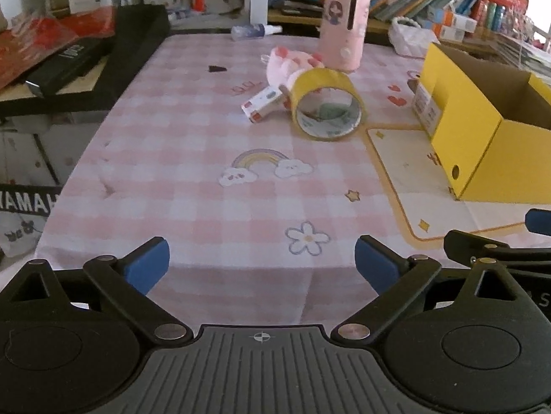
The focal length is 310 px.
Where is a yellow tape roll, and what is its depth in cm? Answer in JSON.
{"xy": [328, 108], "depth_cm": 42.1}
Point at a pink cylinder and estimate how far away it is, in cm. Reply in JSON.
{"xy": [346, 0], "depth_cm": 46.9}
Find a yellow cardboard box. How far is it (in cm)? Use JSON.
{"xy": [505, 138], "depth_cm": 25.7}
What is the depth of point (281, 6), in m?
0.720
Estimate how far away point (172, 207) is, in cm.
30.2
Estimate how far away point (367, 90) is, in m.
0.507
